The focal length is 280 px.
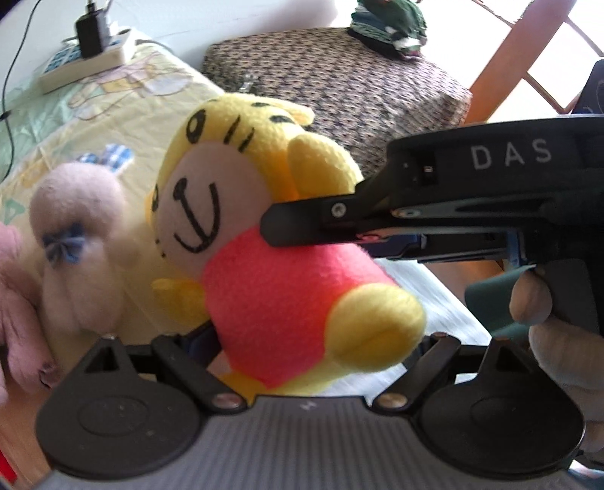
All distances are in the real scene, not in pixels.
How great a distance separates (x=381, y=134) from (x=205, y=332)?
0.51m

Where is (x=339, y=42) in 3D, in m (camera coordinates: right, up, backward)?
(0.080, 0.608, -0.653)

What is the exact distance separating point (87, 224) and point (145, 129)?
144 mm

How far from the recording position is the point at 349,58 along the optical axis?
616 millimetres

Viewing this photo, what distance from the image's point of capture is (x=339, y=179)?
0.10 m

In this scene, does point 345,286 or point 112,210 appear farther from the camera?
point 112,210

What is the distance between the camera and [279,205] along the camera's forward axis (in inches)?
4.05

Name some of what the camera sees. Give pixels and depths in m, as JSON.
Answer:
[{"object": "tiger", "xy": [260, 242], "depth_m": 0.110}]

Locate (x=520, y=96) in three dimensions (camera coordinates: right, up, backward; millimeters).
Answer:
(768, 570, -698)

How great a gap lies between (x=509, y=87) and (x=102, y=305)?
48.01 inches

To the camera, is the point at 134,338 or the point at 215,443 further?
the point at 134,338

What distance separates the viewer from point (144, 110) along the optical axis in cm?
23.6

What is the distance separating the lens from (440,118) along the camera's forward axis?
0.75 metres

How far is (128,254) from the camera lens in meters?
0.18

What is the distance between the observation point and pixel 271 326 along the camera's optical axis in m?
0.10

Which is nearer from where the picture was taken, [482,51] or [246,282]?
[246,282]

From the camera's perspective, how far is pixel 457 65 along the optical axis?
879 millimetres

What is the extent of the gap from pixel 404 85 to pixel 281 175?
708mm
